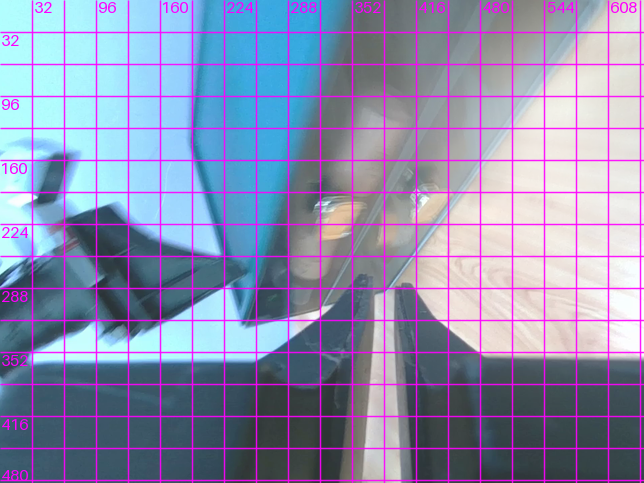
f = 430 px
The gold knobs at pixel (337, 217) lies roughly 14.6cm from the fingertips.
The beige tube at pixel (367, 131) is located 13.2cm from the end effector's fingertips.
